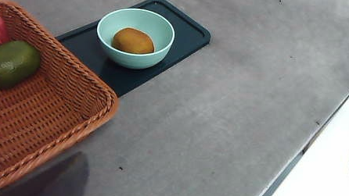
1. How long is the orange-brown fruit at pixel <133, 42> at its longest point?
~0.068 meters
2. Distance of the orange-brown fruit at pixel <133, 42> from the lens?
~0.570 meters
